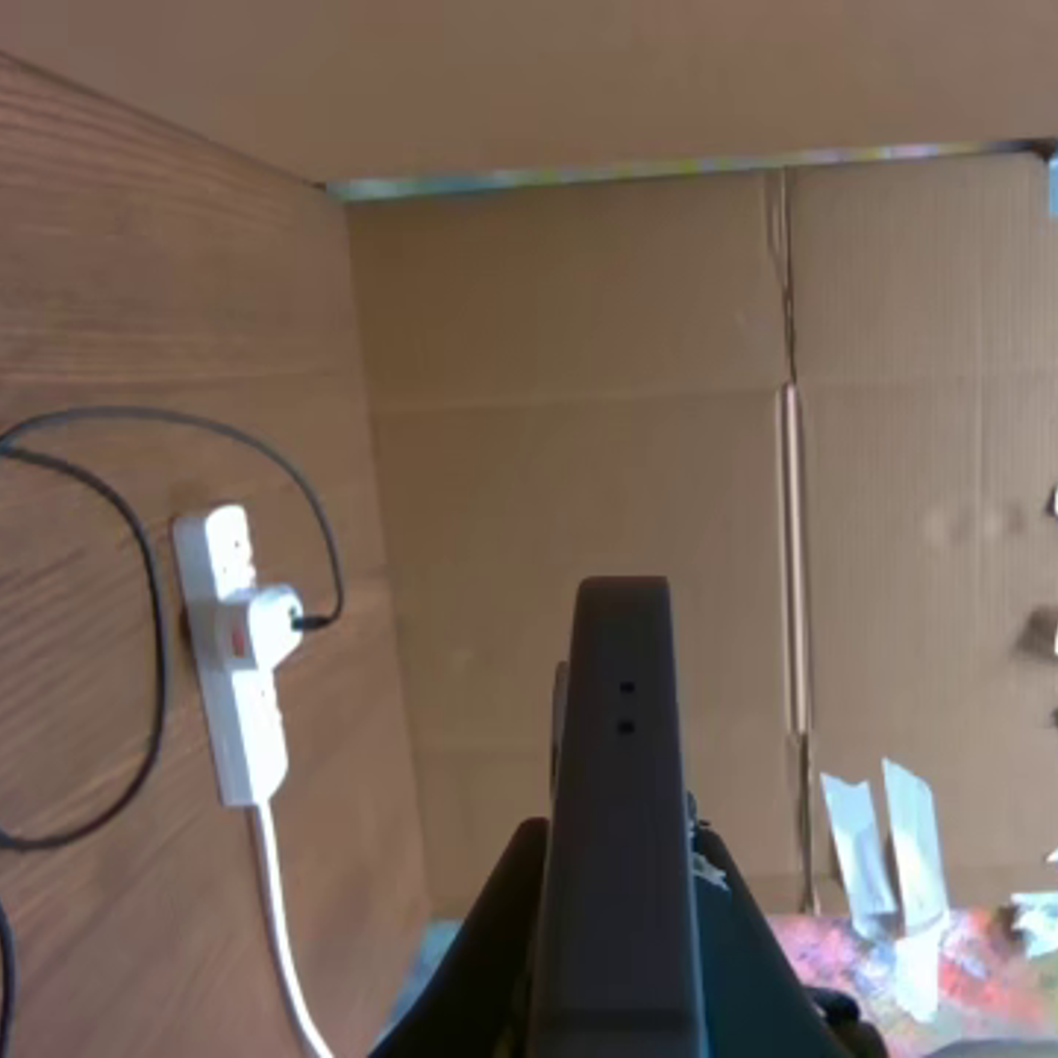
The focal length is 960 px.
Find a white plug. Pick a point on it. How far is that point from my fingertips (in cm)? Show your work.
Where the fingertips would meet: at (624, 869), depth ≈ 9.5 cm
White plug: at (242, 633), depth ≈ 61.3 cm
Forward = object depth - fingertip depth = 61.3 - 9.5 = 51.8 cm
Right of the fingertips ≈ -25.1 cm
Down from the fingertips ≈ 3.2 cm
Total distance = √(forward² + right² + down²) = √(51.8² + (-25.1)² + 3.2²) = 57.6 cm
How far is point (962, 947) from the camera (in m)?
1.07
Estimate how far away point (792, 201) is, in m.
0.93
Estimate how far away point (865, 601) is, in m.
1.00
